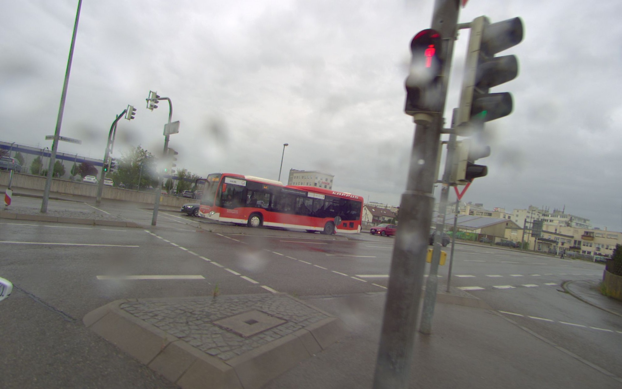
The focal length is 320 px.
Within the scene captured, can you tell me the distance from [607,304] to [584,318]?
471 cm

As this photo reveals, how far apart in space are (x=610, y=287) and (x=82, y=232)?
65.5 feet

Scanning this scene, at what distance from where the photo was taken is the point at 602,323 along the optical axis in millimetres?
7943

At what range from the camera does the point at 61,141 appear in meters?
11.5

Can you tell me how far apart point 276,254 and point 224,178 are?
8.99 meters

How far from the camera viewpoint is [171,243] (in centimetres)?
961

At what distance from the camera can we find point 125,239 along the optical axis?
9115 mm

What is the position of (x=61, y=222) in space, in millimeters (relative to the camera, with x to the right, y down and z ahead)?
(-8310, 620, 10563)

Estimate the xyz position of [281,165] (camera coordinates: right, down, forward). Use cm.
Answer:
(-343, -403, 3512)

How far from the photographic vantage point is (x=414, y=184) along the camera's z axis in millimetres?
2588

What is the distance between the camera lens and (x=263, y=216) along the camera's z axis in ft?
64.8

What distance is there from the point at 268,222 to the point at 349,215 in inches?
279

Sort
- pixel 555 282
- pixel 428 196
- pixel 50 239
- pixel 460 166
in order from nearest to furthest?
pixel 428 196, pixel 460 166, pixel 50 239, pixel 555 282

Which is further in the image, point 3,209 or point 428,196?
point 3,209

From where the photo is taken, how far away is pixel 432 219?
2.53 meters

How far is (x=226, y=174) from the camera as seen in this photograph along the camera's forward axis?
59.6 ft

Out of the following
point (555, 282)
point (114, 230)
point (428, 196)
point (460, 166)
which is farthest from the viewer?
point (555, 282)

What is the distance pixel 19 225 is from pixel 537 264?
32.7 meters

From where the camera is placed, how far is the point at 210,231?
14495mm

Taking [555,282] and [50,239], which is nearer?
[50,239]

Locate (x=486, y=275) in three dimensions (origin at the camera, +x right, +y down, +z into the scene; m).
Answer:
(7.97, 3.18, 14.66)

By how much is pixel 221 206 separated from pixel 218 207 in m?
0.14
